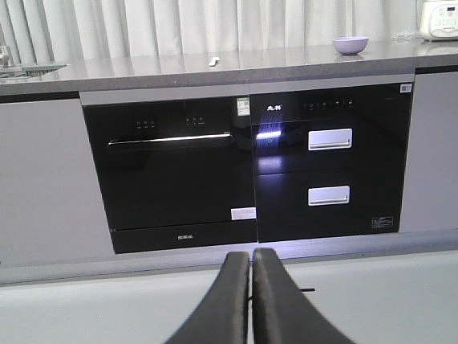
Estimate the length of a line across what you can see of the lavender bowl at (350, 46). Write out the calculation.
Real span ≈ 11.5 cm
Edge pixels: (335, 47), (367, 45)
Apparent span = √((367 - 335)² + (47 - 45)²) = 32 px
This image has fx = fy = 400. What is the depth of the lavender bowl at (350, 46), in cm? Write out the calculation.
Distance from the camera = focal length · real span / apparent span = 400 · 11.5 / 32 = 143.8 cm
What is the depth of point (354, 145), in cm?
149.4
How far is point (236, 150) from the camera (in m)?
1.474
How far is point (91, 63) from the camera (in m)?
1.714
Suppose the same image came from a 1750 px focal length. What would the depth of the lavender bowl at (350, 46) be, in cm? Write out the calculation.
Distance from the camera = focal length · real span / apparent span = 1750 · 11.5 / 32 = 628.9 cm
